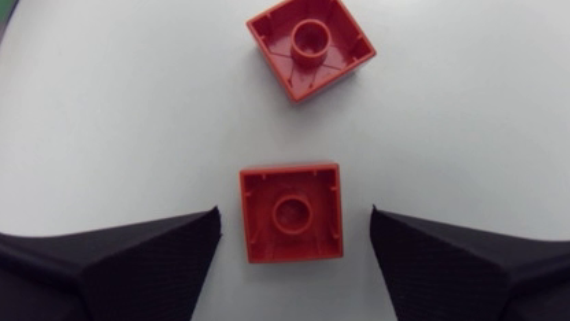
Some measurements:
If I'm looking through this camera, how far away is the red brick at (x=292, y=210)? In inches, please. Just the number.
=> 4.1
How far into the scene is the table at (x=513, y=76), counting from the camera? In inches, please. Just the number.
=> 4.5
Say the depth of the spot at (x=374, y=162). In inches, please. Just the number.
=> 4.7
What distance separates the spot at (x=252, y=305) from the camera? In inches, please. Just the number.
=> 4.9
